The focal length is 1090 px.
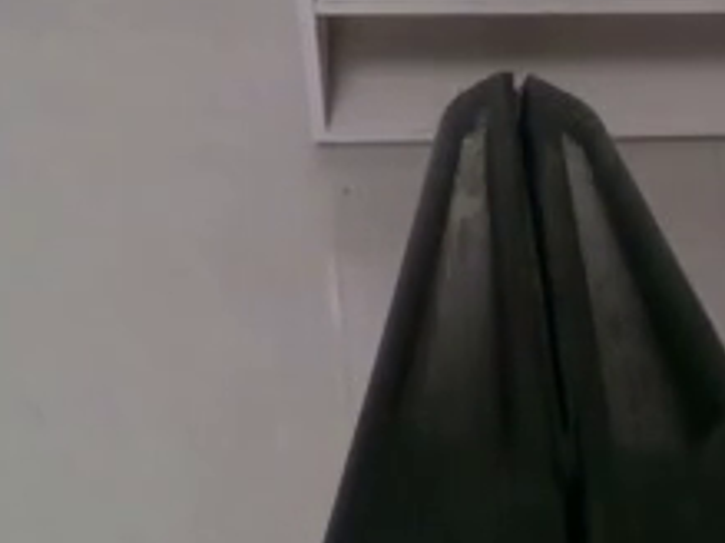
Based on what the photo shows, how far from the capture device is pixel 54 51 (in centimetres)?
84.2

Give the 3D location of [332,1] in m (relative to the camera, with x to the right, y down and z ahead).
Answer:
(-0.020, -0.168, 0.661)

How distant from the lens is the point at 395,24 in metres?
0.823

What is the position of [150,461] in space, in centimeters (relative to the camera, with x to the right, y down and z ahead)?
(-13.2, 11.7, 69.3)

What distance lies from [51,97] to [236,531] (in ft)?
1.192

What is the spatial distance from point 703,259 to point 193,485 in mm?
380

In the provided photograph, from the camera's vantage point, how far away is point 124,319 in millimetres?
739

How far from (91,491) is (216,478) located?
7.6 cm

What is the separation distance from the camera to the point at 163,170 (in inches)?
31.26

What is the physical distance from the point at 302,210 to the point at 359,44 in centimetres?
14.1

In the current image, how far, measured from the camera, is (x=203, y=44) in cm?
84.4

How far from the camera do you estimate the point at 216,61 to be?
83.7cm

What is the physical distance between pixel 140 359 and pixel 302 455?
0.127 m

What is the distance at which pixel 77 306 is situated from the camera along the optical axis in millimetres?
745

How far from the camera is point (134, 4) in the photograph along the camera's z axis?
0.863 m

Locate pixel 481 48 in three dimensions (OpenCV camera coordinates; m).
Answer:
(0.089, -0.171, 0.807)

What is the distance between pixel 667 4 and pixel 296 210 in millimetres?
295

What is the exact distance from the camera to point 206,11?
858mm
